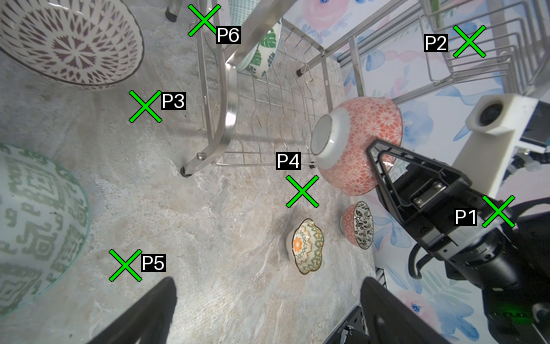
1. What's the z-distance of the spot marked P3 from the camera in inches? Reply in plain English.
Looks like 10.2 inches.
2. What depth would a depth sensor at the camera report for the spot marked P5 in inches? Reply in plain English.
8.8 inches from the camera.
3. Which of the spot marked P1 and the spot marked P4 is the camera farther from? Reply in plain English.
That's the spot marked P4.
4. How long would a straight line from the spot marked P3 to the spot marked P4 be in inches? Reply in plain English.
That's roughly 13.1 inches.
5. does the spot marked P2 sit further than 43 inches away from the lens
no
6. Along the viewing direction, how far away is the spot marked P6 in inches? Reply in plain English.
About 9.0 inches from the camera.
